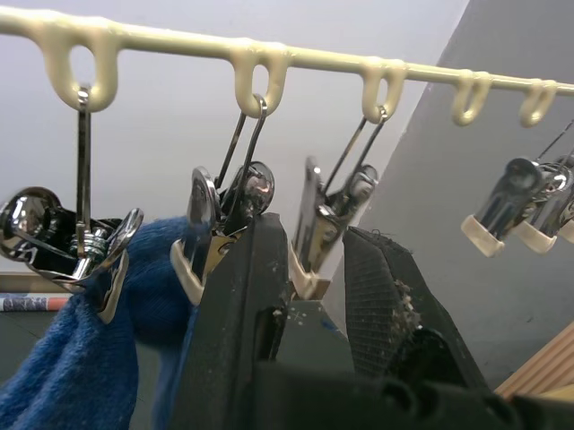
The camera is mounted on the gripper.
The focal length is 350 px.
Query: Could you estimate how far point column 520, row 84 is from the camera? No need to be exact. Reply in plain English.
Result: The z-distance from the camera to point column 520, row 84 is 178mm.
Query: Point column 66, row 35 and point column 209, row 281: which of them is farther from the lens? Reply in plain English.
Result: Comparing point column 209, row 281 and point column 66, row 35, the more distant object is point column 66, row 35.
Query: From the camera, how far is point column 430, row 306? No need to be exact. Reply in plain English.
Result: In this image, the depth of point column 430, row 306 is roughly 70mm.
